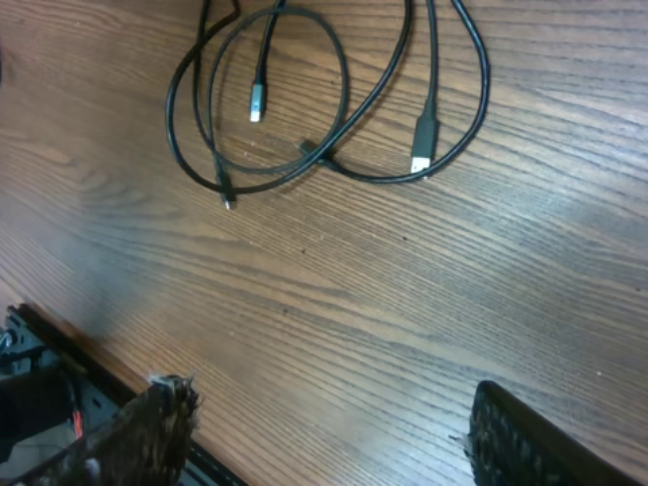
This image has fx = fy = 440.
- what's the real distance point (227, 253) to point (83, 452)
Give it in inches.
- 12.6 in.
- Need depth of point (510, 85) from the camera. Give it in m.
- 0.254 m.
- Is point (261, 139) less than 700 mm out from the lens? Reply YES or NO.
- YES.
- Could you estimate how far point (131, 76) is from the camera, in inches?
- 16.9 in.
